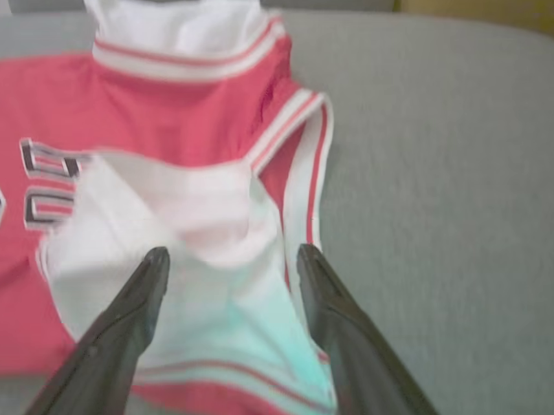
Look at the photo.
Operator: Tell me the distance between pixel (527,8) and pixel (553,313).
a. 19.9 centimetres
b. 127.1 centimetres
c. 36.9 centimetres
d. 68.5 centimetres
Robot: c
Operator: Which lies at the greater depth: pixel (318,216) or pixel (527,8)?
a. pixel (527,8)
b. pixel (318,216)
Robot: a
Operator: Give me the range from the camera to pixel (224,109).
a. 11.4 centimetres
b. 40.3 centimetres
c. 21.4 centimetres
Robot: c
